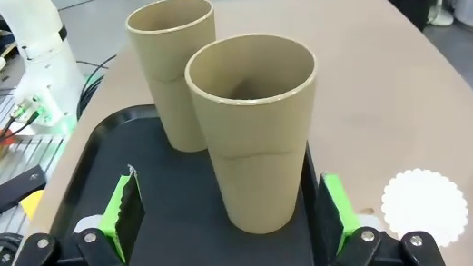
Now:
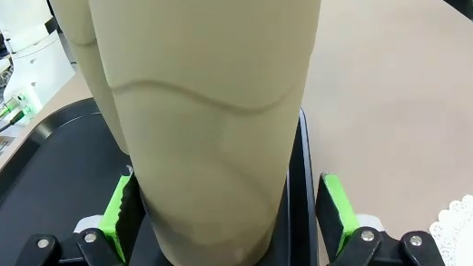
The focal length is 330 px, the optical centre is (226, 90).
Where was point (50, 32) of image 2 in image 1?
[63, 39]
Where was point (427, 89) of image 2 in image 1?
[384, 97]
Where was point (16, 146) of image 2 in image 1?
[80, 150]
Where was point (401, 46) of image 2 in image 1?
[366, 60]
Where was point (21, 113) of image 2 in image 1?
[36, 113]
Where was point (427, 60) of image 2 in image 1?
[385, 72]
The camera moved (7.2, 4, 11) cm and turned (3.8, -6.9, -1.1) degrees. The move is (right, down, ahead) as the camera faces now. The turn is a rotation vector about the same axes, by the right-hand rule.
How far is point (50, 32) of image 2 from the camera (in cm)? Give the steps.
In image 1: (63, 39)
Lens distortion: too large to triangulate
Estimated depth ≈ 56.4 cm
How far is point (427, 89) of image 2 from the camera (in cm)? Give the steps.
In image 1: (384, 97)
Lens distortion: too large to triangulate
Estimated depth ≈ 26.7 cm
